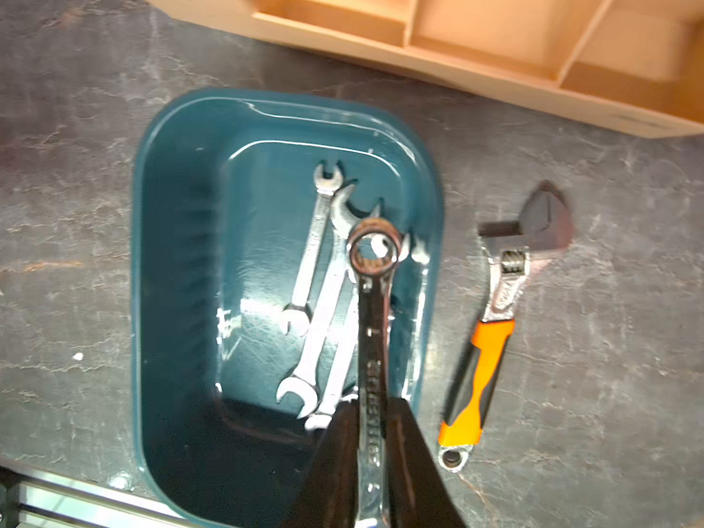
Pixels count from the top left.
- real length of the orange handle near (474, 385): 0.094 metres
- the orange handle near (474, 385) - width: 0.026 metres
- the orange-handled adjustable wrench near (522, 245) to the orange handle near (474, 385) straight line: 0.098 metres
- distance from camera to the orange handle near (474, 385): 0.229 metres
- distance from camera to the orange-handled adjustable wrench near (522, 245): 0.213 metres
